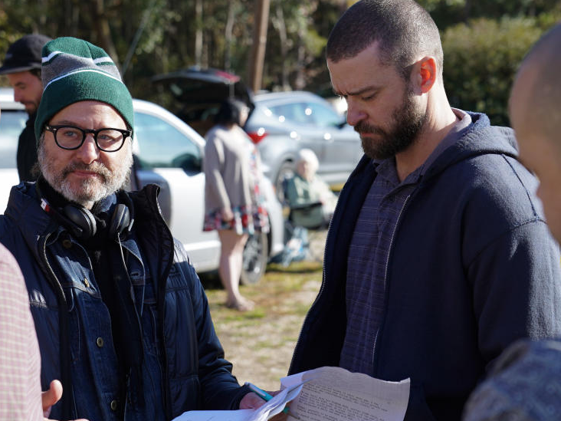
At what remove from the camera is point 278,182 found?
11.2 m

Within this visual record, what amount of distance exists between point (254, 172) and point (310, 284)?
171cm

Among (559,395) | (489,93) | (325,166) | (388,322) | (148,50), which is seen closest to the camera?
(559,395)

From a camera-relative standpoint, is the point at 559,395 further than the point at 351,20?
No

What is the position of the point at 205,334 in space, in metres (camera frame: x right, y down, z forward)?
(-0.23, 0.38, 2.39)

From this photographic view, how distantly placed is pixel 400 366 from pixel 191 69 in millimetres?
9897

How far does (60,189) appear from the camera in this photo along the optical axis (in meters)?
2.24

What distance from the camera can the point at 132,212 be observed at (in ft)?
7.56

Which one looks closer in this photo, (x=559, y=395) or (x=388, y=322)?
(x=559, y=395)

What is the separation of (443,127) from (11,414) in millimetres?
1517

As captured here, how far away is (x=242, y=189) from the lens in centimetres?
710

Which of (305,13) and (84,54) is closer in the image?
(84,54)

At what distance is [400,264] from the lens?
83.0 inches

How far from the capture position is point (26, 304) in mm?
1317

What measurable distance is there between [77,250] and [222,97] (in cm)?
832

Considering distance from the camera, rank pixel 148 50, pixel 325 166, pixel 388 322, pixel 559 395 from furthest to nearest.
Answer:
pixel 148 50 > pixel 325 166 > pixel 388 322 > pixel 559 395

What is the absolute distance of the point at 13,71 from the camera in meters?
4.37

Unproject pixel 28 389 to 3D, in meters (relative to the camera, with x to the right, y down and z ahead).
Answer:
(-0.43, 0.30, 1.31)

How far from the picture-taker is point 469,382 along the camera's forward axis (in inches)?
78.4

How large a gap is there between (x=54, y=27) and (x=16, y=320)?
24.6m

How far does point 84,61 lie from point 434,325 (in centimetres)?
132

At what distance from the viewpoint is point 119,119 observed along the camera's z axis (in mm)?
2443

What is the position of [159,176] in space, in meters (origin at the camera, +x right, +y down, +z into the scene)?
(-1.08, -0.30, 6.87)
